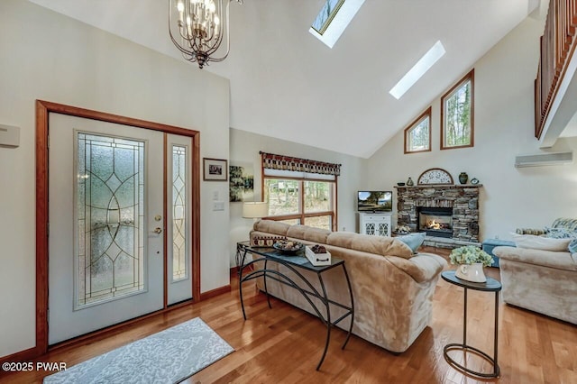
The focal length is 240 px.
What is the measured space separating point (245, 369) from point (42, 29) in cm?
333

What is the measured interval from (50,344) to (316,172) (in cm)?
488

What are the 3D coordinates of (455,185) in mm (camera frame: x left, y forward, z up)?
(-4130, 5859, 167)

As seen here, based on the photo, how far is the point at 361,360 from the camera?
1.98 metres

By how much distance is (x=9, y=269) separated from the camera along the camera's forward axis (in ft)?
6.28

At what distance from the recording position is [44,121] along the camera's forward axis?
2.06m

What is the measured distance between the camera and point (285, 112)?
434 cm

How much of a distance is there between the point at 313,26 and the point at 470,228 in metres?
5.67

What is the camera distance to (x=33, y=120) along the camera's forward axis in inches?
79.5

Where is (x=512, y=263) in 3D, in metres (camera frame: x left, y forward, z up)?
(-2.66, 2.81, -0.85)

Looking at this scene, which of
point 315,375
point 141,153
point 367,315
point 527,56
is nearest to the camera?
point 315,375

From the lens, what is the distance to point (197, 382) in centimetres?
176

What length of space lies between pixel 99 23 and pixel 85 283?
99.4 inches

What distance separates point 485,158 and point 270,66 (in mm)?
5483

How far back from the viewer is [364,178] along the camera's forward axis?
7500 millimetres

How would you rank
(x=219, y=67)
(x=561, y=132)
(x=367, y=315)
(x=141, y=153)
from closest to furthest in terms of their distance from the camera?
(x=367, y=315), (x=141, y=153), (x=219, y=67), (x=561, y=132)

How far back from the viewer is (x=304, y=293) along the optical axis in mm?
2150

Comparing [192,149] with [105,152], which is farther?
[192,149]

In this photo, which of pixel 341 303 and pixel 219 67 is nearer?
pixel 341 303

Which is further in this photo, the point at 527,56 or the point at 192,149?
the point at 527,56

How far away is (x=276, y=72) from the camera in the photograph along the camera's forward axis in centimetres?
360

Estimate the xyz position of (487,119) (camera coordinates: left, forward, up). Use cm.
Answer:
(-469, 560, 171)

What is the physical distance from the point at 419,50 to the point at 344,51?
5.38 ft
